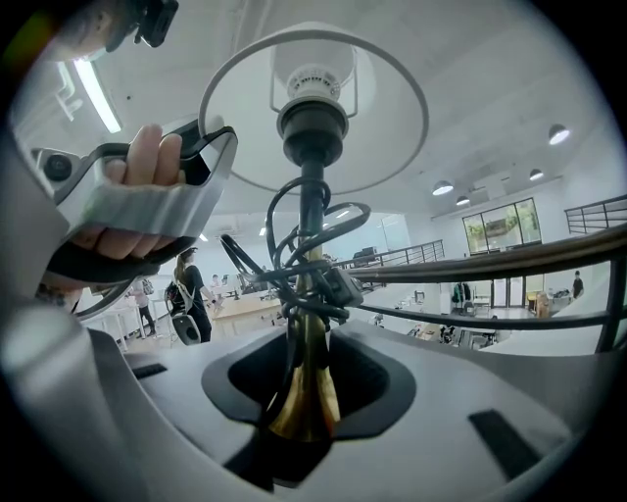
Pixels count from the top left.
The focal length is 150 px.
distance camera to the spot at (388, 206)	3.86 metres
